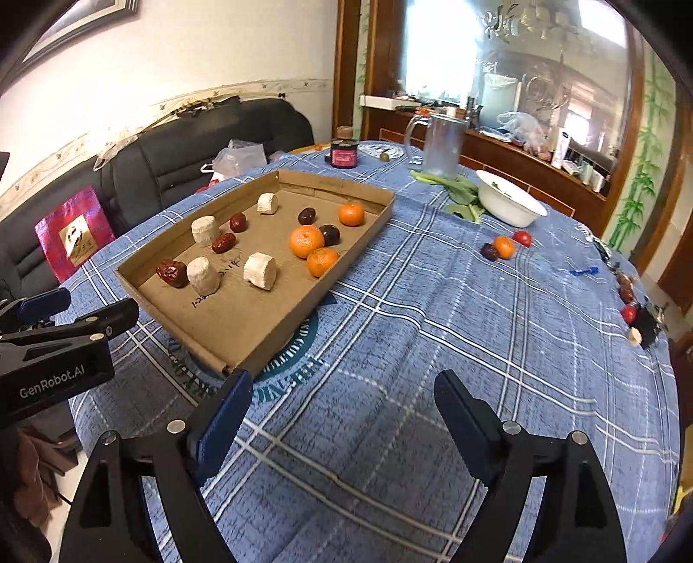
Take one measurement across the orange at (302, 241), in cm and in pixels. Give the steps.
True size ≈ 3.6 cm
Opposite edges: (291, 250), (319, 230)
Size in pixels = √((319 - 291)² + (250 - 230)²) = 34 px
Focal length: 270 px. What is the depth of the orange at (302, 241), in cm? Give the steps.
Distance from the camera = focal length × true size / size in pixels = 270 × 3.6 / 34 = 28.6 cm
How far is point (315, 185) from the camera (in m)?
0.385
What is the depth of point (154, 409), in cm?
15.3
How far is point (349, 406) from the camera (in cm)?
17.3
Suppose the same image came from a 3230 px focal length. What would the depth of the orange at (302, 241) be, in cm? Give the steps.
Distance from the camera = focal length × true size / size in pixels = 3230 × 3.6 / 34 = 342.0 cm
